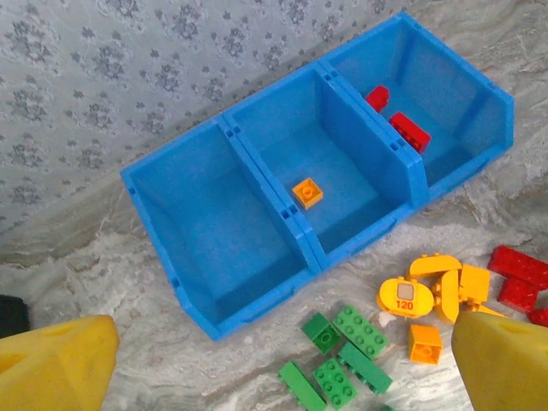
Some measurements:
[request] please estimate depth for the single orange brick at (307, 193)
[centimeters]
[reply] Approx. 49.3cm
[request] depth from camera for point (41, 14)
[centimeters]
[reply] Approx. 36.5cm
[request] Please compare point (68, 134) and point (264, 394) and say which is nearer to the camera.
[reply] Point (264, 394)
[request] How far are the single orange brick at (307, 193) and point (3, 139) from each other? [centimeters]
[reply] Approx. 42.0cm
